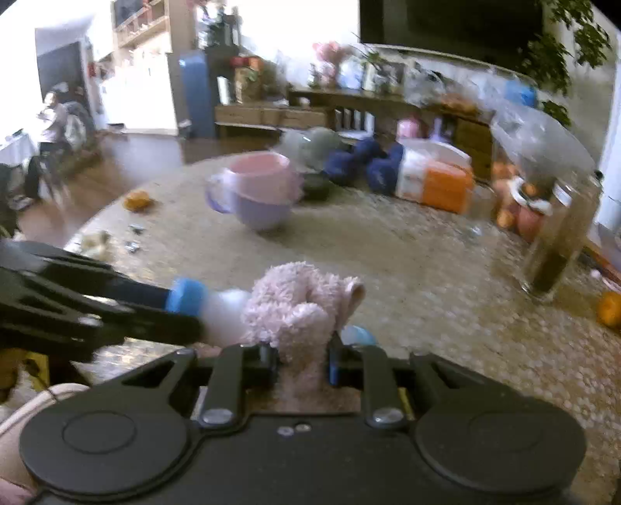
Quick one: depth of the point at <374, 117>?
1.714 metres from the camera.

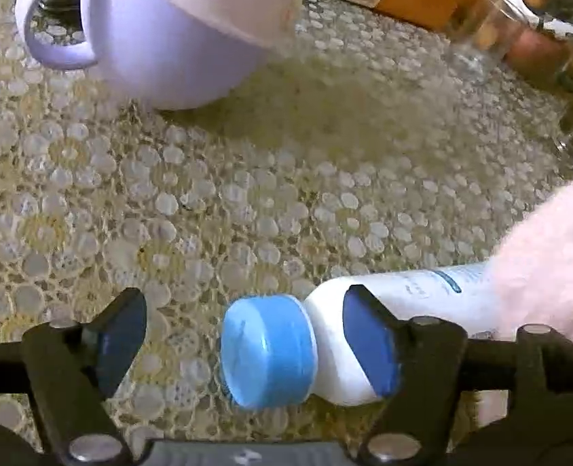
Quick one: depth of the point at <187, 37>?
0.191 metres from the camera.

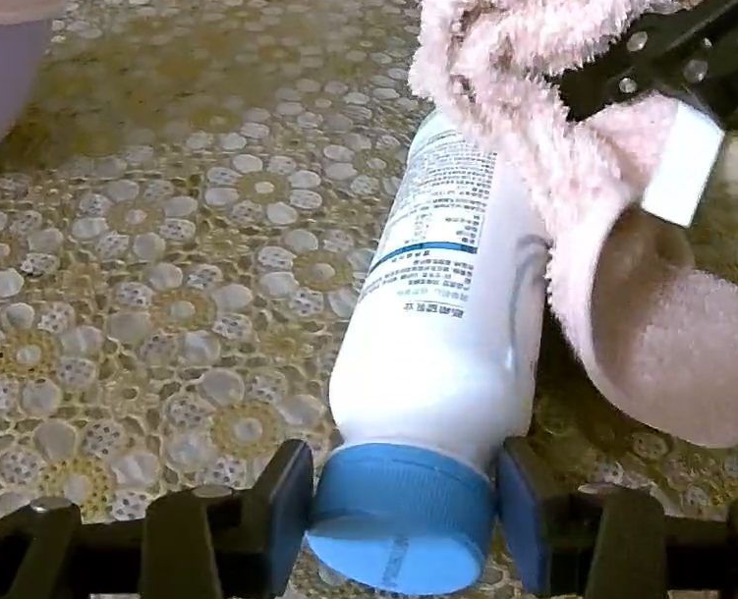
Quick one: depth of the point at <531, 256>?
0.189 metres from the camera.

